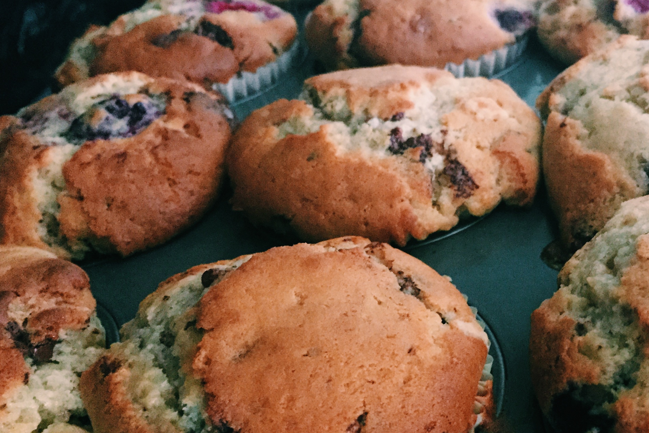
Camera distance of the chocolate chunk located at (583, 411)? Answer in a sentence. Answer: It's 14.7cm away.
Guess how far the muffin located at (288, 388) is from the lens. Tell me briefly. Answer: 14.7cm.
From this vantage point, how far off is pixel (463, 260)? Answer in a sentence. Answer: It's about 19.6cm away.
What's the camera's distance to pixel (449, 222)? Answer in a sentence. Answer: That's 19.5cm.
